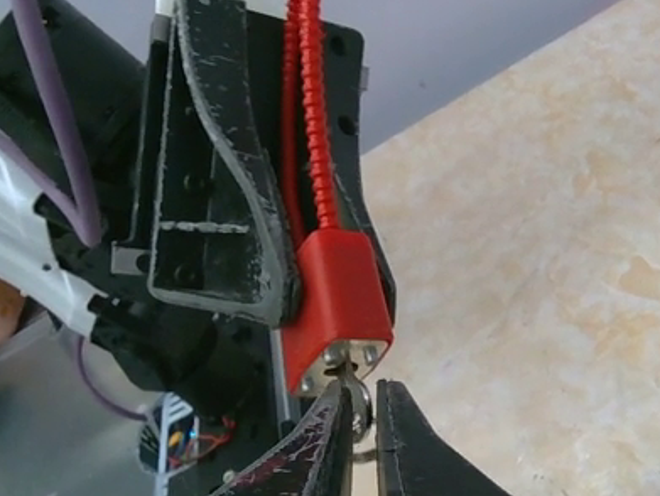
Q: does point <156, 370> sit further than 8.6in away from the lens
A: Yes.
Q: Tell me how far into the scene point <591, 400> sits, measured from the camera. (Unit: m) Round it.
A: 0.38m.
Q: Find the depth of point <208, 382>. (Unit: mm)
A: 500mm.
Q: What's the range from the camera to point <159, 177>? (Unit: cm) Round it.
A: 22cm.
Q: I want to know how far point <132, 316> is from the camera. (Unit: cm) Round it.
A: 45cm.
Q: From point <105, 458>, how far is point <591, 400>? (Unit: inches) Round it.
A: 17in.
